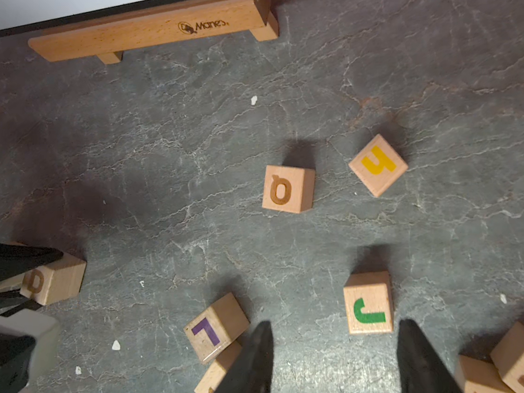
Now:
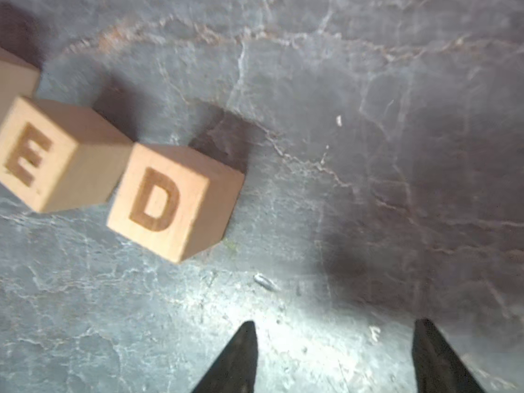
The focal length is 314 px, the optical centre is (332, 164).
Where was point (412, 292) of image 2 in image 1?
[149, 259]
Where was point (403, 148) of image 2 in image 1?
[129, 202]
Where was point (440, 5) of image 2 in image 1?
[124, 140]
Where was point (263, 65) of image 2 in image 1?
[72, 193]
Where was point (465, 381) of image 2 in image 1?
on the gripper
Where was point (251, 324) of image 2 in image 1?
on the gripper
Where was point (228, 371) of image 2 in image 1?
on the gripper
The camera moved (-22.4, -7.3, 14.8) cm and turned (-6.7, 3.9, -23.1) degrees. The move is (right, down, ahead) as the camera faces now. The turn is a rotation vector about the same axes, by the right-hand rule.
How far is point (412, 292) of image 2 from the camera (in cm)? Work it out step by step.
Same point in image 1: (149, 259)
Lens distortion: small, but non-square pixels can throw off triangulation
Depth ≈ 12.3 cm
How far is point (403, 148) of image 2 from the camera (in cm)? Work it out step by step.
Same point in image 1: (129, 202)
Lens distortion: small
With the camera's turn undone = (129, 202) rotated by (6.7, -3.9, 23.1) degrees = (105, 75)
Disparity in x = 105 - 403 = -298 px
Pixels from centre = 105 - 332 = -227 px
Depth = (focal length × move right - pixels from centre × move ahead) / disparity = (314 × (-22.4) - (-227) × 14.8) / (-298) = (-7033.6 - (-3359.6)) / (-298) = -3674 / (-298) = 12.3 cm
